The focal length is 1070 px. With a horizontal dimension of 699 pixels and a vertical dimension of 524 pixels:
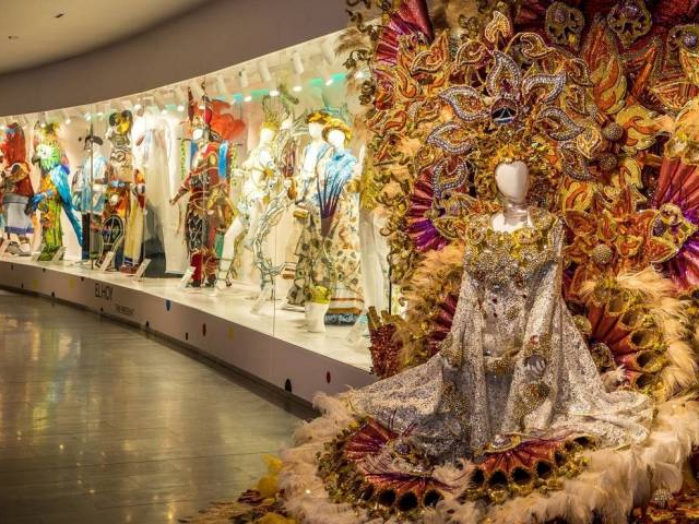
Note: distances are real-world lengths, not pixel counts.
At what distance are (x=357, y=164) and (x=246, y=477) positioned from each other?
2.41 metres

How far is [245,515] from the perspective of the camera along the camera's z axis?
4.50 metres

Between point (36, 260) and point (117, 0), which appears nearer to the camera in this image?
point (117, 0)

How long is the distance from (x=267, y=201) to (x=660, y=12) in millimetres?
4479

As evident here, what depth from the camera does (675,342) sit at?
176 inches

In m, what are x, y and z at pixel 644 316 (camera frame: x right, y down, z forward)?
(1.26, 0.23, 4.54)

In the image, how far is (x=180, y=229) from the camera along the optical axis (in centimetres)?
1086

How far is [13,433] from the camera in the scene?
608 cm

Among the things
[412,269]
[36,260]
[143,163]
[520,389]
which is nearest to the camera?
[520,389]

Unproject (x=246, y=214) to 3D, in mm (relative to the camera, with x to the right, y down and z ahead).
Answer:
(-890, -410, 9217)

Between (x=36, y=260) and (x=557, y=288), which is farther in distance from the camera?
(x=36, y=260)

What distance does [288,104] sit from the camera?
8.05 m

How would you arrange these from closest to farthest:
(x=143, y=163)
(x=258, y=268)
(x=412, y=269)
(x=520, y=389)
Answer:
(x=520, y=389)
(x=412, y=269)
(x=258, y=268)
(x=143, y=163)

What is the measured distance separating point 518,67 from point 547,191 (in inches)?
22.8

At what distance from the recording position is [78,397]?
23.6 feet

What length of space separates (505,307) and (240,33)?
472cm

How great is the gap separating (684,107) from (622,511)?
1.79 meters

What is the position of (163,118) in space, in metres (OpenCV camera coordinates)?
(-1.94, -1.50, 11.16)

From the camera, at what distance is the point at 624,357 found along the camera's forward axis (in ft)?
15.1

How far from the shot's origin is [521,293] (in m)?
4.57

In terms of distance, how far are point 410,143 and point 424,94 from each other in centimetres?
26

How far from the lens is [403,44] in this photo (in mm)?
5493

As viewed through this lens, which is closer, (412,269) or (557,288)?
(557,288)
